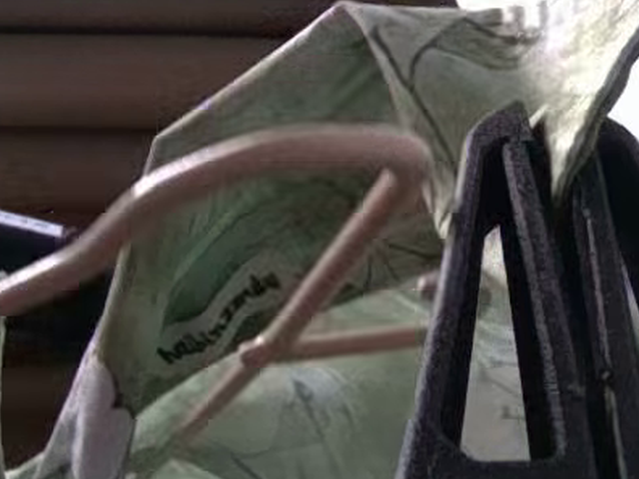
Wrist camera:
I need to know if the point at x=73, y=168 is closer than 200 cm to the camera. yes
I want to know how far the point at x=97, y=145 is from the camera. 143 cm
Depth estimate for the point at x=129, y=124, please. 142 cm
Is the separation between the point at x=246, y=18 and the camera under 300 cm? yes
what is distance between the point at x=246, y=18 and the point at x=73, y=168 30 cm
